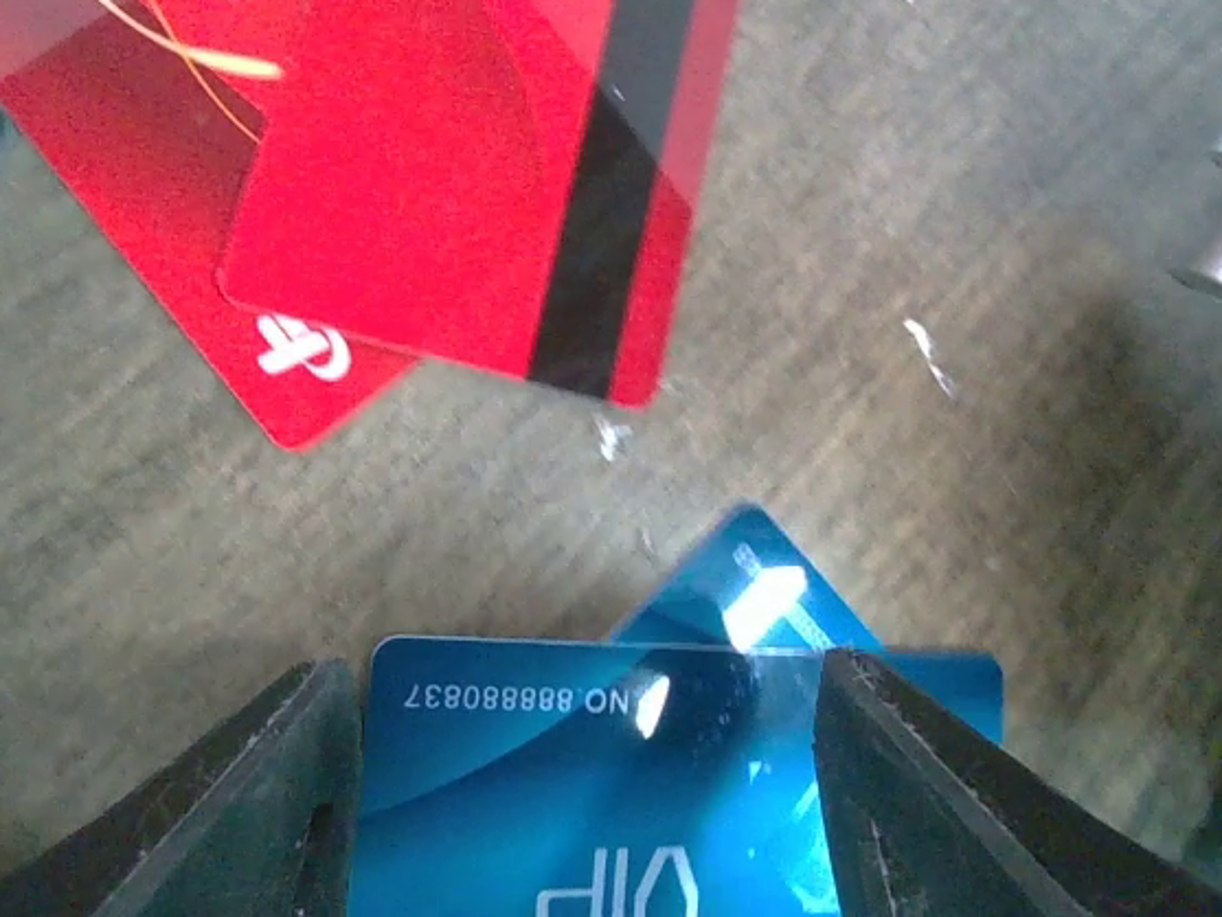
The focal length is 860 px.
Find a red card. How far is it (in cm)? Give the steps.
Position in the image: (474, 183)
Opposite edges: (299, 39), (709, 137)
Apparent span = √((709 - 299)² + (137 - 39)²) = 422 px
Physical span ≈ 5.3 cm
Distance = focal length × physical span / apparent span = 860 × 5.3 / 422 = 10.8 cm
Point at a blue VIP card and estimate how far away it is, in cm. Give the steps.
Position in the image: (747, 589)
Opposite edges: (745, 505), (745, 648)
Apparent span = 648 - 505 = 143 px
Physical span ≈ 1.8 cm
Distance = focal length × physical span / apparent span = 860 × 1.8 / 143 = 10.8 cm
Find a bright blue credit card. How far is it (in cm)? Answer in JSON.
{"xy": [553, 779], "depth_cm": 10.3}
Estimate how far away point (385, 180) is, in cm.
10.4
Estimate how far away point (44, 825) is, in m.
0.090
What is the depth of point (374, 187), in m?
0.104
